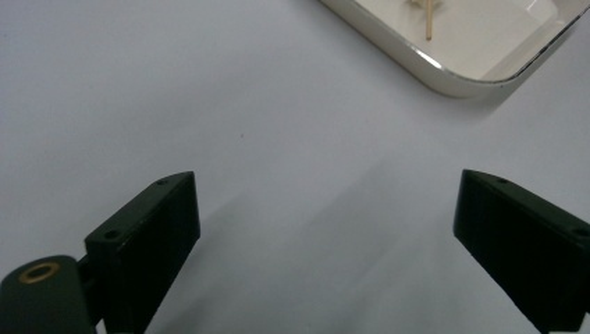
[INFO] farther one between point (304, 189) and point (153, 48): Point (153, 48).
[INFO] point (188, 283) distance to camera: 104 mm.
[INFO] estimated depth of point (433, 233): 122 mm.
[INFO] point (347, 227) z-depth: 119 mm.
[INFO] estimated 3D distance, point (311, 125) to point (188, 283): 82 mm.
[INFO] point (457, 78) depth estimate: 136 mm.
